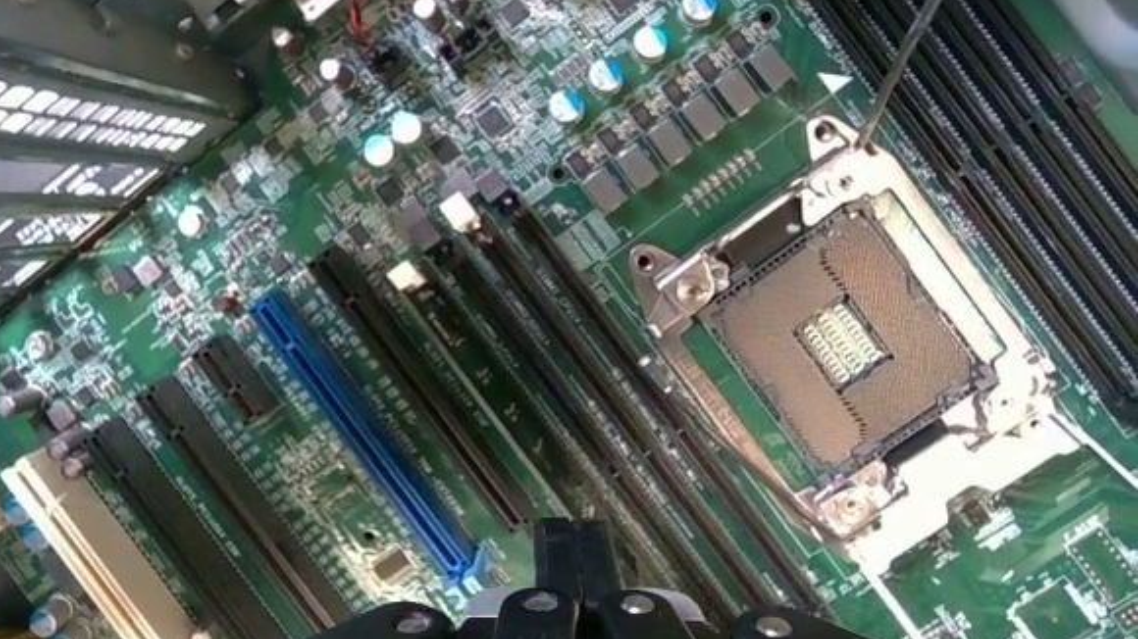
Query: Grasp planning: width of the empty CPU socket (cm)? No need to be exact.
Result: 5cm
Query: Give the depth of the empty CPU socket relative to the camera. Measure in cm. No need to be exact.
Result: 20cm
